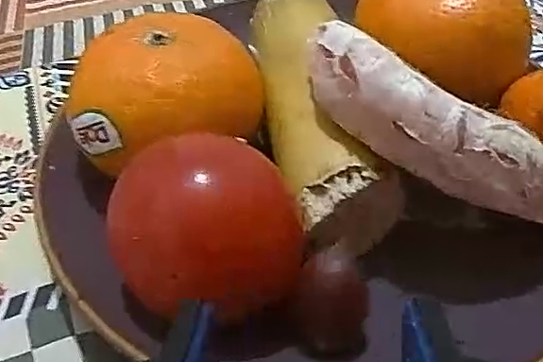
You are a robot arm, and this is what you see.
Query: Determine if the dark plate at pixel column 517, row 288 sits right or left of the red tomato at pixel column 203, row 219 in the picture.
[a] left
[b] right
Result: b
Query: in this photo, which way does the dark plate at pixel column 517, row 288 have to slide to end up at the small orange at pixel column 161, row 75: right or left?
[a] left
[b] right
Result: a
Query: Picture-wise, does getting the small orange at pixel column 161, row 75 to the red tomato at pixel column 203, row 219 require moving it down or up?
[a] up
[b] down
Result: b
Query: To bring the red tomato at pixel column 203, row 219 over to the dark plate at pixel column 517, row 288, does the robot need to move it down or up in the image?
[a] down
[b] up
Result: a
